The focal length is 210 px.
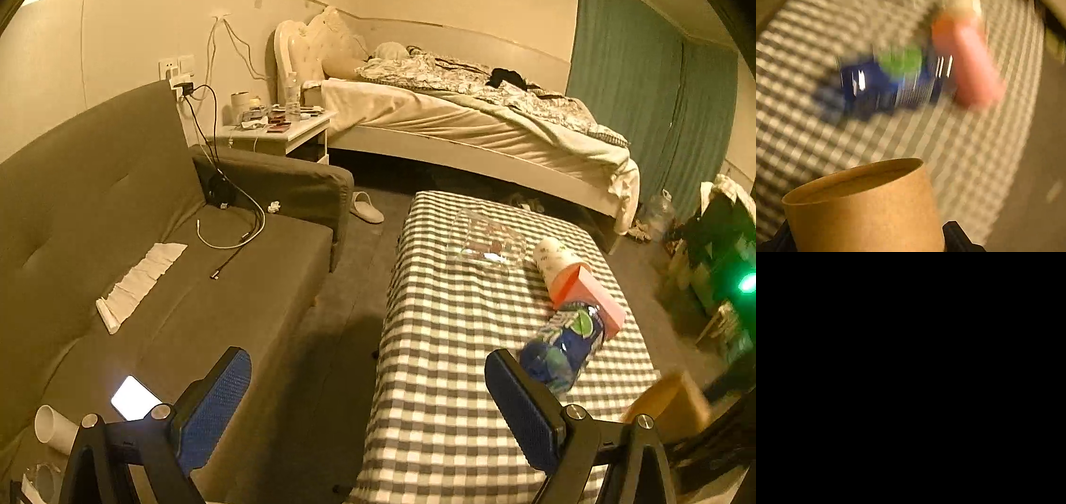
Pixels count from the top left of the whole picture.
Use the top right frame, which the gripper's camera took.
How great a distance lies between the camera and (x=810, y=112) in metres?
0.21

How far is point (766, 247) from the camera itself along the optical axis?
58 millimetres

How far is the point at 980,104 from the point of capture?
234 millimetres

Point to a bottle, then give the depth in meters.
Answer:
(972, 61), 0.217 meters

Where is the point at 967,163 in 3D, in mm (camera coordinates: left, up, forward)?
(-72, -44, 256)

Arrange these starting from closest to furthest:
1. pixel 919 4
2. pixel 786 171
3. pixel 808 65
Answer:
pixel 786 171 → pixel 808 65 → pixel 919 4

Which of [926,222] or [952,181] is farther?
[952,181]

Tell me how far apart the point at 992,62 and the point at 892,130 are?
0.14 meters

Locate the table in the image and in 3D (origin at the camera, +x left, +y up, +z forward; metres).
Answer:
[804,127], at (0.114, 0.002, 0.208)

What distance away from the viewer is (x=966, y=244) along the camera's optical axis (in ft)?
0.26

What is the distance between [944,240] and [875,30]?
9.63 inches

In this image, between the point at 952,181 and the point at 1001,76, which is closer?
the point at 952,181

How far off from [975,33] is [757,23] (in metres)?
0.29

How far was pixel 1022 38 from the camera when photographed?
0.33 metres

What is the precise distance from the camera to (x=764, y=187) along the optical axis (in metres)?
0.18

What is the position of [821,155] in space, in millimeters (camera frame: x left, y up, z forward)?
(96, -29, 209)

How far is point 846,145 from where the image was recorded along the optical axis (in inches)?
8.61

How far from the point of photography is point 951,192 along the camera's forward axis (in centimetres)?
24.5

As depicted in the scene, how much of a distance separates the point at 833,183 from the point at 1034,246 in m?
0.38
